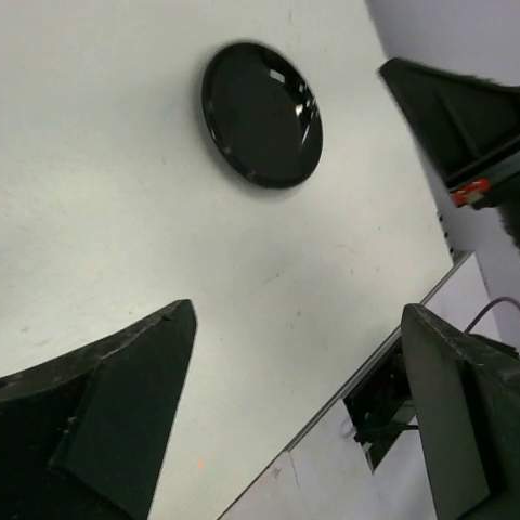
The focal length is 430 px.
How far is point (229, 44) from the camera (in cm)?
39.9
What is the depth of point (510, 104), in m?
0.243
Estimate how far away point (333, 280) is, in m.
0.495
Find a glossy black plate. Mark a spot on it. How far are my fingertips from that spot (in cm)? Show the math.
Where the fingertips would meet: pixel (296, 312), depth ≈ 14.9 cm
Glossy black plate: pixel (262, 114), depth ≈ 43.4 cm
Forward = object depth − fingertip depth = 43.4 − 14.9 = 28.5 cm
Right of the fingertips ≈ -4.4 cm
Down from the fingertips ≈ -17.0 cm
Total distance = √(forward² + right² + down²) = √(28.5² + (-4.4)² + (-17.0)²) = 33.5 cm
